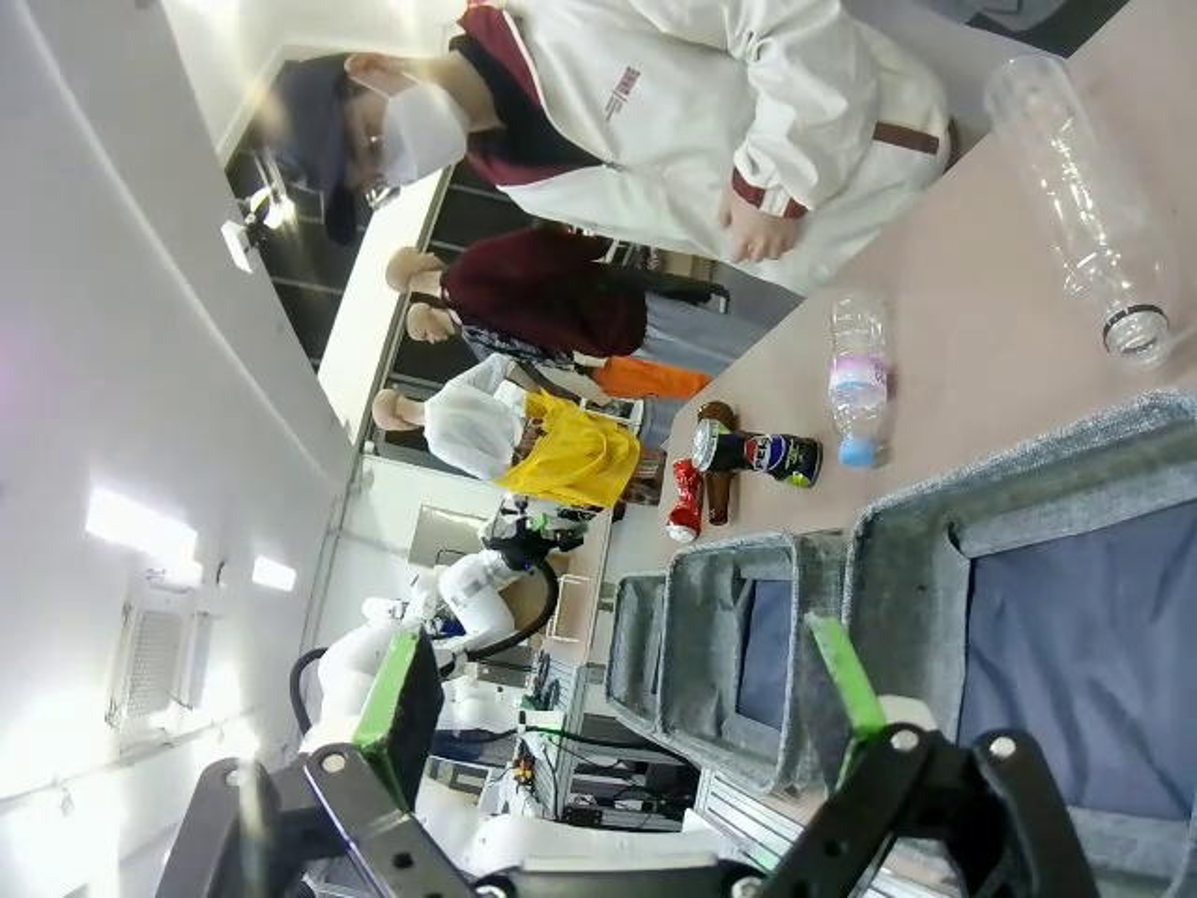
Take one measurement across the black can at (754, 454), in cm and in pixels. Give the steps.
Real size ≈ 13.9 cm
Edges: (693, 443), (820, 467)
Size in the image = √((820 - 693)² + (467 - 443)²) = 129 px
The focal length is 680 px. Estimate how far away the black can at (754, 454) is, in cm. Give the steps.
Depth = focal length × real size / size in the image = 680 × 13.9 / 129 = 73.3 cm
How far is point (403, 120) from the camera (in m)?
0.649
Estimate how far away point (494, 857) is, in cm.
83.9
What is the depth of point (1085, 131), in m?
0.346
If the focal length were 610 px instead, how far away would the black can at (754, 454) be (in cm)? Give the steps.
Depth = focal length × real size / size in the image = 610 × 13.9 / 129 = 65.7 cm
